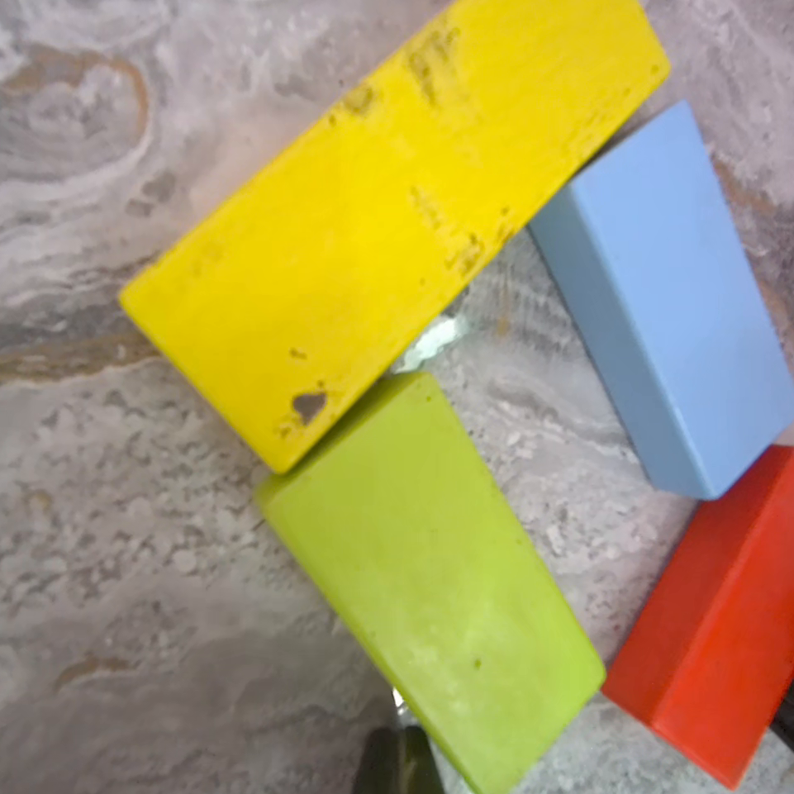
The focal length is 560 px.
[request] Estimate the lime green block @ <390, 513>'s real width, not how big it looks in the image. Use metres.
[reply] It measures about 0.029 metres.
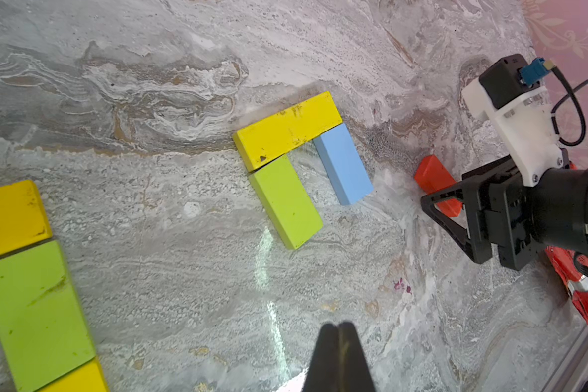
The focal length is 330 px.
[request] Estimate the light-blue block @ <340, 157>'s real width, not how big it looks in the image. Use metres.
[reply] It measures about 0.031 metres.
